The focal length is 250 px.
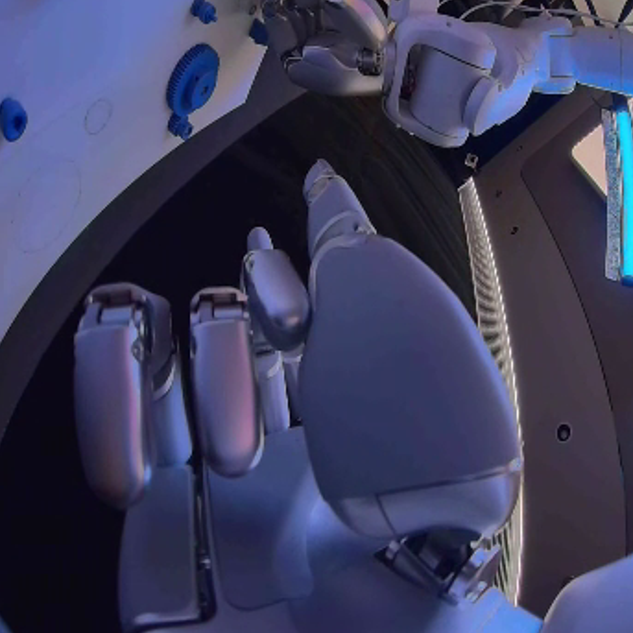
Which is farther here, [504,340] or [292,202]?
[504,340]

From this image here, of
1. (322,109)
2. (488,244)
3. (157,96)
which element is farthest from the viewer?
(488,244)

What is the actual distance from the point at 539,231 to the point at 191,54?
2.355 meters

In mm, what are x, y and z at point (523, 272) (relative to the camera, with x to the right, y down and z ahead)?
(1607, -229, 1513)

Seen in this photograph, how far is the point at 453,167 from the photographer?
2.279 meters

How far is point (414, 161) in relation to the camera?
1875mm

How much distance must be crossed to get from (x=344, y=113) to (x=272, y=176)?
2.897 ft

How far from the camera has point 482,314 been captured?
5.605 feet

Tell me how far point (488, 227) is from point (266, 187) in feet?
7.249

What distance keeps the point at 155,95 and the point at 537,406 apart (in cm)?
185.8

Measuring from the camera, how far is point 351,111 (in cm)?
141.2

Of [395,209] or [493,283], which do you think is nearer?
[395,209]

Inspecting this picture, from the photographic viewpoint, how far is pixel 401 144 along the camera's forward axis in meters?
1.811

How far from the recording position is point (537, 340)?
4.108ft

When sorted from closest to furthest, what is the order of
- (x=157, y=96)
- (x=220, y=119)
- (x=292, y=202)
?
(x=157, y=96)
(x=220, y=119)
(x=292, y=202)

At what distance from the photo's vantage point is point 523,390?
4.037ft

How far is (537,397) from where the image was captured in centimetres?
113.4

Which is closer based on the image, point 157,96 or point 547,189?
point 157,96

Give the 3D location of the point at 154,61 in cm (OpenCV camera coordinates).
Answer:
(-12.7, -14.9, 12.4)

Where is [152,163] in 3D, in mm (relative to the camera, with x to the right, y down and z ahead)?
(-180, -126, 213)

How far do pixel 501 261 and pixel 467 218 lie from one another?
696 mm

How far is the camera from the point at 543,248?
4.584 feet

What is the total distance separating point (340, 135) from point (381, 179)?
0.337 meters
